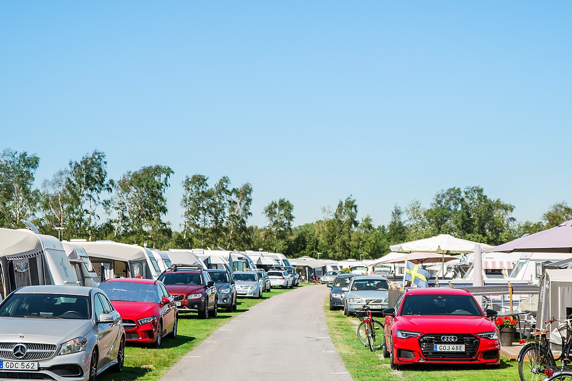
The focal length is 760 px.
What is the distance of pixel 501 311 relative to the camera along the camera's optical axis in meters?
20.1

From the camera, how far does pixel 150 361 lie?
50.4ft

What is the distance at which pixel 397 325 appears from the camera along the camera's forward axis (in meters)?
14.1

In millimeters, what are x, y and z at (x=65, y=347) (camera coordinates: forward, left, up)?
(11193, 3223, -2304)

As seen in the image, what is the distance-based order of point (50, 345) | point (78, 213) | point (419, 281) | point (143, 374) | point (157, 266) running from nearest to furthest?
1. point (50, 345)
2. point (143, 374)
3. point (419, 281)
4. point (157, 266)
5. point (78, 213)

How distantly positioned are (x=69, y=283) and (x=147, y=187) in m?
49.2

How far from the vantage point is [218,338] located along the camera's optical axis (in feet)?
67.7

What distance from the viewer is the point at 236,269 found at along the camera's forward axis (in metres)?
66.9

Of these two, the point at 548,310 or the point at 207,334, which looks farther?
the point at 207,334

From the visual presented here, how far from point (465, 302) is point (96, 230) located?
56607 mm

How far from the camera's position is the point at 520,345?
17109 mm

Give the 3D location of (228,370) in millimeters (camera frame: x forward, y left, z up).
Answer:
(14145, 1068, -3384)

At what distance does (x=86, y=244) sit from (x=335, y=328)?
15553 millimetres

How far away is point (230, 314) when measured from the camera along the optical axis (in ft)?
103

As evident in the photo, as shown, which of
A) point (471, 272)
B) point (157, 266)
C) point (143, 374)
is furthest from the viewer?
point (157, 266)

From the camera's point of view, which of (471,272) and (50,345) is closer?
(50,345)

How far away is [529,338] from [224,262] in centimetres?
4416

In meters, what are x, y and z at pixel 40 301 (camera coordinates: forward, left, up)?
(12.68, 4.05, -1.84)

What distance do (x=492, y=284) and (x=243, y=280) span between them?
72.1ft

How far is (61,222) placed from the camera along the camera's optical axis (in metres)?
66.3

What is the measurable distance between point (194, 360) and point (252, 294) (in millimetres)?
28882

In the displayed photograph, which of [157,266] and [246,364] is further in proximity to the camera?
[157,266]

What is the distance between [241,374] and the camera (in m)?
13.6
